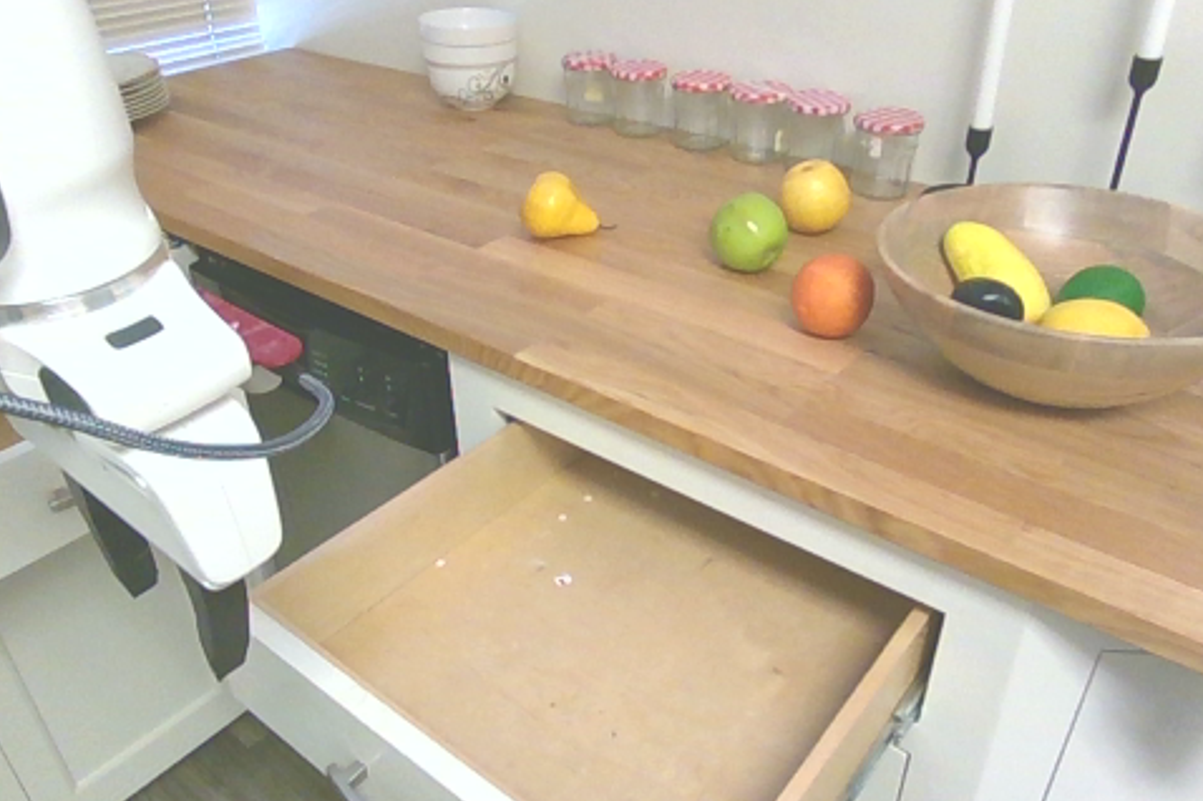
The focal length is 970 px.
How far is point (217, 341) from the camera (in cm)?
39.4
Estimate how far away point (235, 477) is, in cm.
40.0
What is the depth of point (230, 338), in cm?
39.7
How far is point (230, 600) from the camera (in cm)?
47.5
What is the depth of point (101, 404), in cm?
36.1
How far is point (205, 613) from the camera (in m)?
0.465
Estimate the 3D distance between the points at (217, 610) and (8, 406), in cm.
15.7
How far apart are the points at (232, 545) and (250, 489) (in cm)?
2.4
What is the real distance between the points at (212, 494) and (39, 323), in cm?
9.3
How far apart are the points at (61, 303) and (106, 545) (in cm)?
19.6
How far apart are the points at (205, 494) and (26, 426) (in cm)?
16.9
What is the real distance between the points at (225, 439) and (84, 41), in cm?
15.8
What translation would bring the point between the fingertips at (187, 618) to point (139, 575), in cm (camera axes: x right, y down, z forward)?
-3.3, -2.1, 1.5
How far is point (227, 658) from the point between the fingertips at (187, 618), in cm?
4.8
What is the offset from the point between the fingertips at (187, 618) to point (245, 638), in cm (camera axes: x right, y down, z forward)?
4.2, 0.4, -2.8
